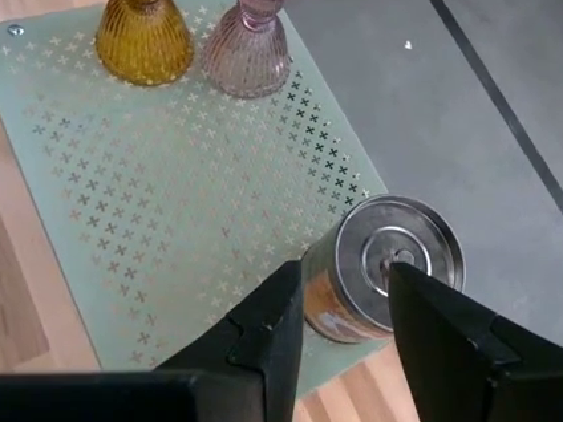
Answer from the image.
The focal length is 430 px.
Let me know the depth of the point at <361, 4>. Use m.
1.754 m.
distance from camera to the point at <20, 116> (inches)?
11.5 in.
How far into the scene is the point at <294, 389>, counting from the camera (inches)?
3.5 in.
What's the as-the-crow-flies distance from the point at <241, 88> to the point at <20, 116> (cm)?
14.8 cm.
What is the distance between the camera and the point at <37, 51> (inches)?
12.1 in.
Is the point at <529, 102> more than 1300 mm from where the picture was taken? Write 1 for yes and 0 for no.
1
